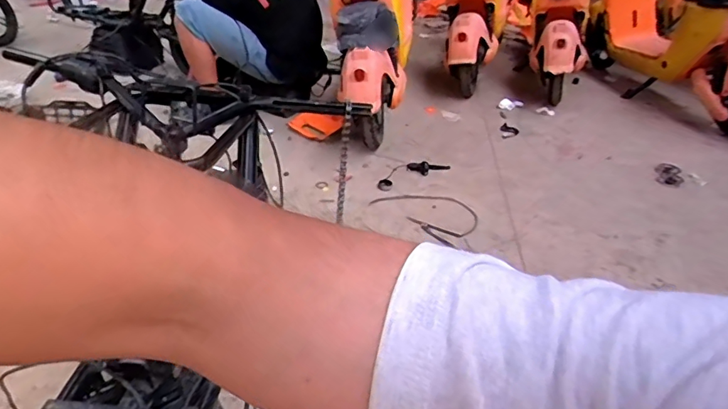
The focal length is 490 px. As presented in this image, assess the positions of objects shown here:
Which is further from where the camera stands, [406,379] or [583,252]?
[583,252]

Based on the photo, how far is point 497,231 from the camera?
163.3cm

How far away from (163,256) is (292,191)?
1.610 m

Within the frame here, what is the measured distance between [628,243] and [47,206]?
69.61 inches

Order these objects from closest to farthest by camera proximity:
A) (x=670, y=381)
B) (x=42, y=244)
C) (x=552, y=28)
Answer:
(x=42, y=244) < (x=670, y=381) < (x=552, y=28)

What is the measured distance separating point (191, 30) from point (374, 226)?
3.391 ft

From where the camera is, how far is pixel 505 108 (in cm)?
258.6

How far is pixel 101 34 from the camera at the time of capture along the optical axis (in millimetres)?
2404

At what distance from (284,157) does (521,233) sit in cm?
85.8

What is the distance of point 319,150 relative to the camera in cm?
188.8

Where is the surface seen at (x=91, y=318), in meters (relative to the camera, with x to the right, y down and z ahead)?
(-0.085, 0.036, 0.155)

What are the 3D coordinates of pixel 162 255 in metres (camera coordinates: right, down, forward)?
(-0.062, 0.016, 0.152)

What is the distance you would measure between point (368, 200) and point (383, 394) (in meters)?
1.529

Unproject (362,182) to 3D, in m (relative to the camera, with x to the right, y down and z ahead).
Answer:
(-0.006, -0.079, 1.765)

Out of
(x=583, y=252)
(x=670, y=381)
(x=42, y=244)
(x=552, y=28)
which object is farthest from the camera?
(x=552, y=28)

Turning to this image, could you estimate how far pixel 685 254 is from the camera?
62.80 inches

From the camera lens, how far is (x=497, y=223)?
1.669 meters

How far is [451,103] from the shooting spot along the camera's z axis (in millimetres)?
2571

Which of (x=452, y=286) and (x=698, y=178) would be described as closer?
(x=452, y=286)

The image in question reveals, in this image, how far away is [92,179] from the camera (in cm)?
14.6

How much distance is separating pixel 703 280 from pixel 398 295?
1757 millimetres

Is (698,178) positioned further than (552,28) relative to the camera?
No

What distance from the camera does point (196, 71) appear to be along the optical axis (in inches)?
77.75
